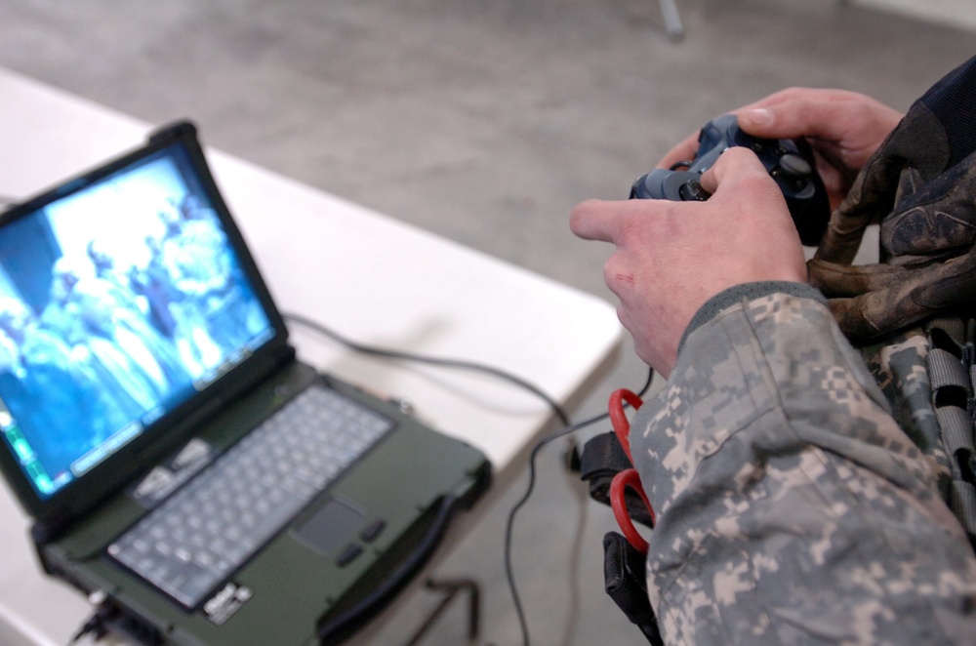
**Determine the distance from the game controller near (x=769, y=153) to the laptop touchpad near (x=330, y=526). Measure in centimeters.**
approx. 46.1 cm

